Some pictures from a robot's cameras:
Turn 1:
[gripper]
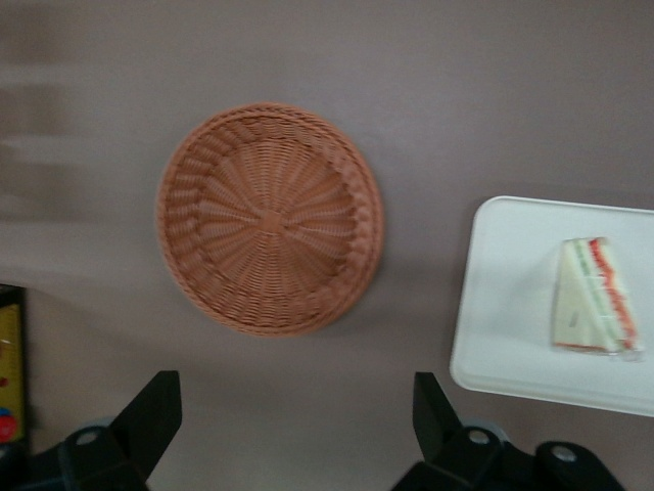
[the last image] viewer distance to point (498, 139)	492 millimetres
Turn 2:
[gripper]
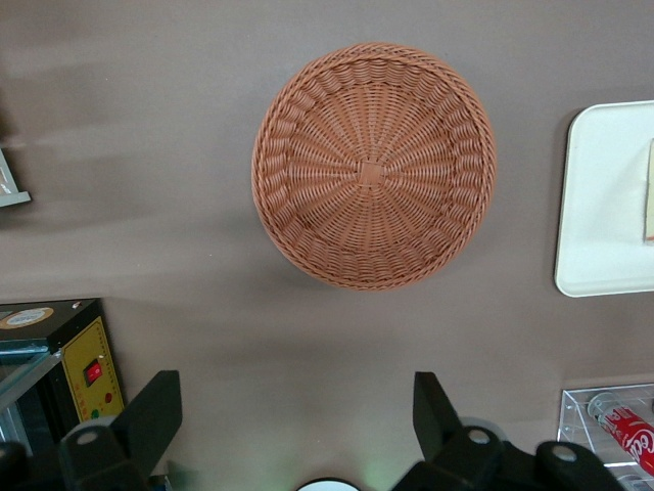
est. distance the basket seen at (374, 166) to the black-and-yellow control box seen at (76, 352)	453 millimetres
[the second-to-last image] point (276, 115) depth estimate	466 millimetres
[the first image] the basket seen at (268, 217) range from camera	533 millimetres
